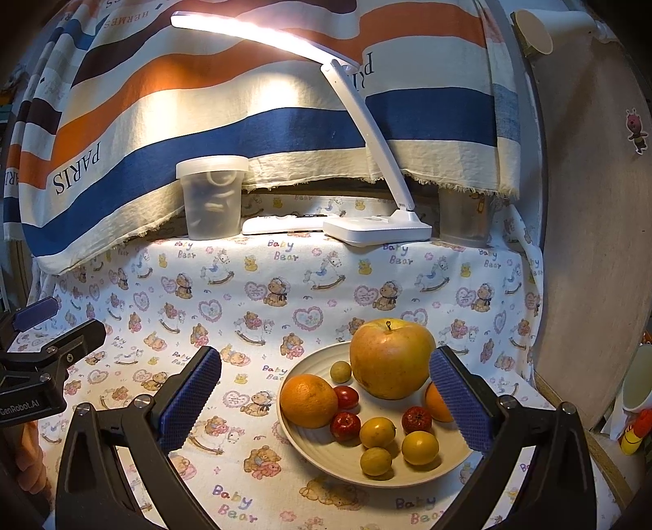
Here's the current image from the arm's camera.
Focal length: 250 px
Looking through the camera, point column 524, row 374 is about 25.4 centimetres away.
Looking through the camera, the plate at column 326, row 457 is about 16.0 centimetres away.
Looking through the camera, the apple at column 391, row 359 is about 19.9 centimetres away.
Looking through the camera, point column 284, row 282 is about 29.2 centimetres away.
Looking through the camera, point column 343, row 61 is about 20.7 centimetres away.
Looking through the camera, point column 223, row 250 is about 28.6 centimetres away.
